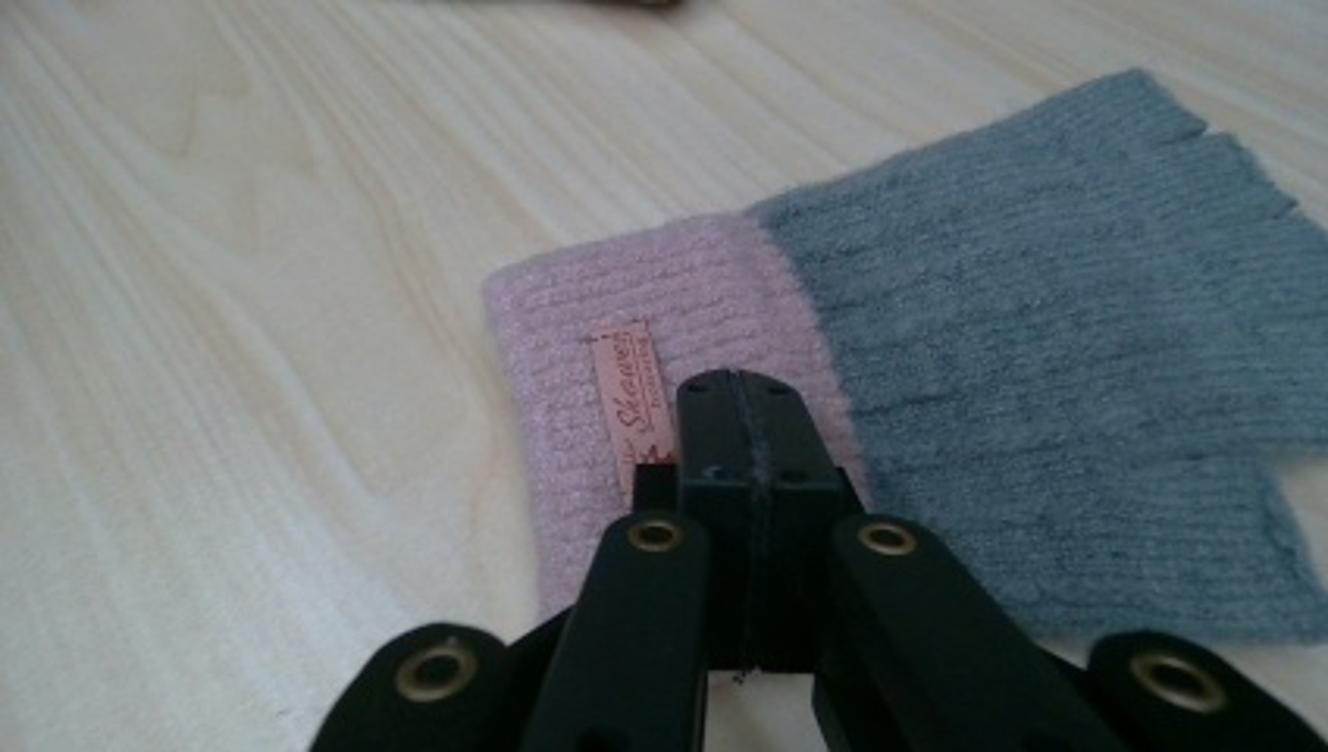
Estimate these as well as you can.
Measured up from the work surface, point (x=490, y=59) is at zero centimetres.
